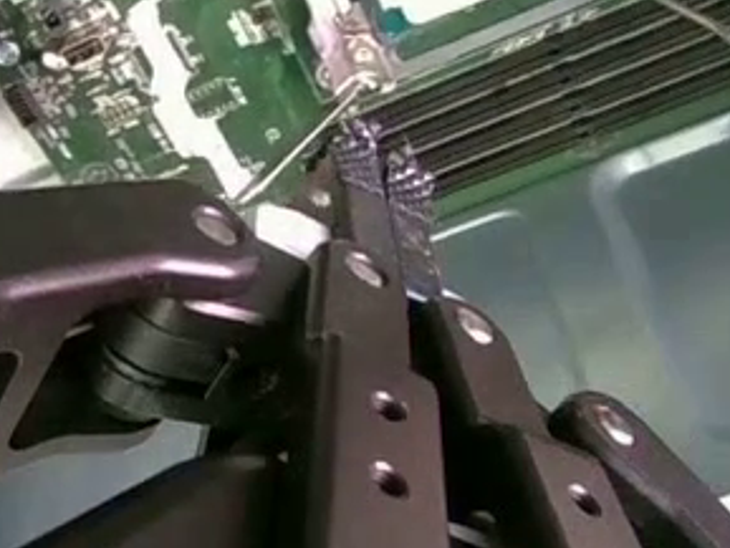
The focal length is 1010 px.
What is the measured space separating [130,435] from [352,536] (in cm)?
4.0

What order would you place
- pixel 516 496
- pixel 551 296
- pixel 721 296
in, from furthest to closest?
1. pixel 551 296
2. pixel 721 296
3. pixel 516 496

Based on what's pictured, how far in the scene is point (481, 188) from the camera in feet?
1.090

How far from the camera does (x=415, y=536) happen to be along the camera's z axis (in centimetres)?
7.8

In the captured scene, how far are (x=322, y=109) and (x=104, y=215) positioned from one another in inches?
8.61

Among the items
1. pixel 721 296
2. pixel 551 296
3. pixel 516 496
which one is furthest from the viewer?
pixel 551 296

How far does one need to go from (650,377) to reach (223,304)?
16.8 cm

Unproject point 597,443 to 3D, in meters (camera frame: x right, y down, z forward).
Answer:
(0.026, 0.019, 0.114)

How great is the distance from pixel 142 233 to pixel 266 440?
0.082ft

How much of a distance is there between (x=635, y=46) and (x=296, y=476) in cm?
25.4

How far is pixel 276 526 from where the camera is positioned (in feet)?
0.266

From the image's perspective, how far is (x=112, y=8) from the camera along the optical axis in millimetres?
294

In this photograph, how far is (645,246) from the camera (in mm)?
294

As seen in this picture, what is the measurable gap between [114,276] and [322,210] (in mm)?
57

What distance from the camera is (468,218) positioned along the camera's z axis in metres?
0.335

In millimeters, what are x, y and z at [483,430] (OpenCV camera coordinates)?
(12, 16, 105)

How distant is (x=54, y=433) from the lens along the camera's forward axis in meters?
0.101

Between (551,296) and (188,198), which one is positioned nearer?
(188,198)

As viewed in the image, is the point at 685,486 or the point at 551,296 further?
the point at 551,296

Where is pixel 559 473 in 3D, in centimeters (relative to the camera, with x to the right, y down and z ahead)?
(1.8, 1.9, 9.7)

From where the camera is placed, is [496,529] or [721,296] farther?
[721,296]

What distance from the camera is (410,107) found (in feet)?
1.032

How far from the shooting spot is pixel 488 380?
0.382ft
